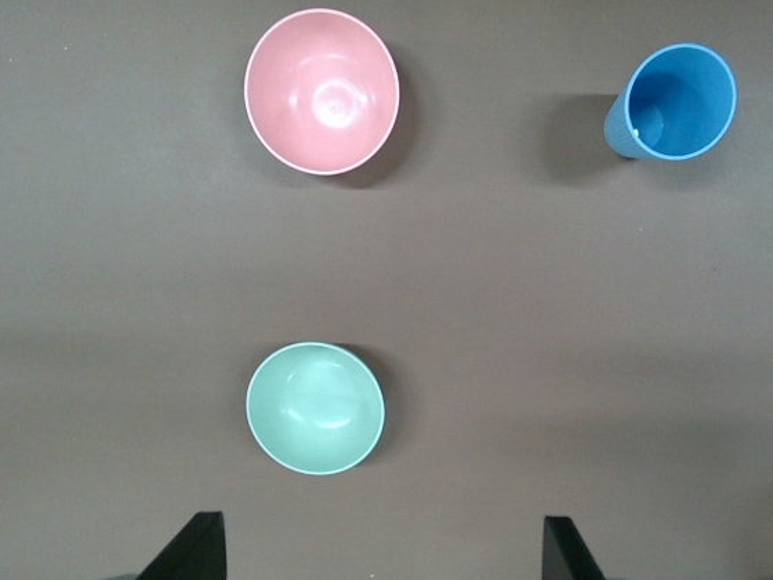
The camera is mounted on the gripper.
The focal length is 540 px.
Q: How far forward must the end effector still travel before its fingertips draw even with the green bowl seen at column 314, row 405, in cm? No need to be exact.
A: 40 centimetres.
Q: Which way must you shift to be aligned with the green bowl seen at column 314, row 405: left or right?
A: Left.
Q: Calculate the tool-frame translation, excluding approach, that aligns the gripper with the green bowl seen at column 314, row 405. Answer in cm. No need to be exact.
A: Left 10 centimetres, down 6 centimetres.
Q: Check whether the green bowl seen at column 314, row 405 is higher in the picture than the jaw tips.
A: Yes.
